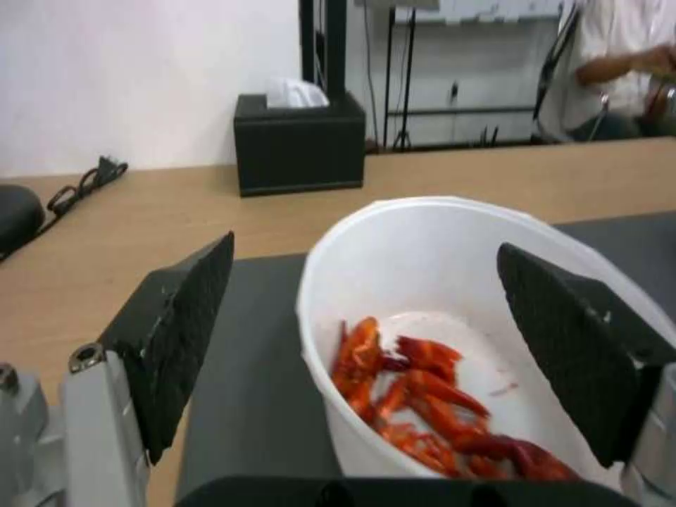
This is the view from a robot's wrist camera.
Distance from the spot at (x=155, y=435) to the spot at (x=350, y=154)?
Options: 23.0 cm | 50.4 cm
50.4 cm
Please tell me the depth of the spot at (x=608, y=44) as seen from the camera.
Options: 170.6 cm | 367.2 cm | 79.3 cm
170.6 cm
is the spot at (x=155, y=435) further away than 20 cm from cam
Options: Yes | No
No
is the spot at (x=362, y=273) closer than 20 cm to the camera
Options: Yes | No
No
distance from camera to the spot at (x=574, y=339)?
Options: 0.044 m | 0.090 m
0.090 m
